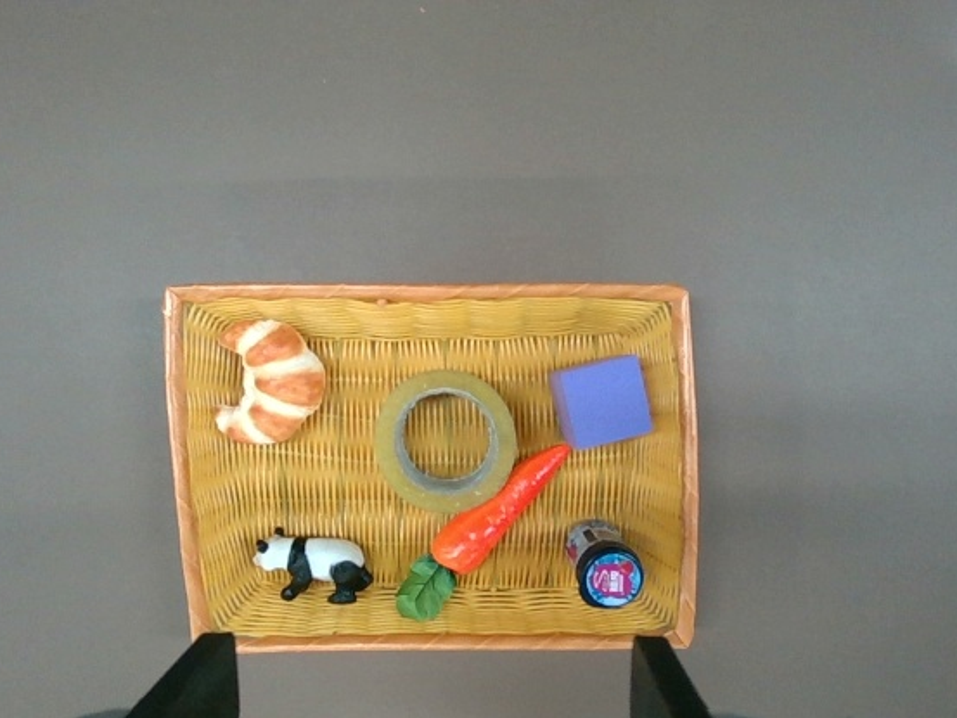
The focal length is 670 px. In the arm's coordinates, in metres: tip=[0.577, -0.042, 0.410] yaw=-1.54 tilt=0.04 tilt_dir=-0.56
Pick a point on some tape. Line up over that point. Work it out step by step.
Tape: at (438, 493)
Where the gripper would land: (453, 470)
Error right in the image ≈ -0.011 m
Error up in the image ≈ -0.013 m
Image right, in the arm's axes = (cos(yaw), sin(yaw)) = (cos(-1.54), sin(-1.54)) = (0.031, -1.000)
Image up, in the arm's axes = (-sin(yaw), cos(yaw)) = (1.000, 0.031)
Move = error right · image right + error up · image up = -0.011 · (0.031, -1.000) + (-0.013) · (1.000, 0.031) = (-0.013, 0.011) m
New position = tip + move = (0.577, -0.042) + (-0.013, 0.011) = (0.564, -0.031) m
Length of the move = √((-0.013)² + 0.011²) = 0.017 m
Lined up before the move (within 0.02 m)? 0.017 < 0.02, so yes
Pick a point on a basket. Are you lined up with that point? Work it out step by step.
Basket: at (319, 485)
Where the gripper would land: (453, 470)
Error right in the image ≈ -0.114 m
Error up in the image ≈ -0.009 m
Image right, in the arm's axes = (cos(yaw), sin(yaw)) = (cos(-1.54), sin(-1.54)) = (0.031, -1.000)
Image up, in the arm's axes = (-sin(yaw), cos(yaw)) = (1.000, 0.031)
Move = error right · image right + error up · image up = -0.114 · (0.031, -1.000) + (-0.009) · (1.000, 0.031) = (-0.013, 0.114) m
New position = tip + move = (0.577, -0.042) + (-0.013, 0.114) = (0.564, 0.072) m
Length of the move = √((-0.013)² + 0.114²) = 0.115 m
Lined up (within 0.02 m)? 0.115 ≥ 0.02, so no
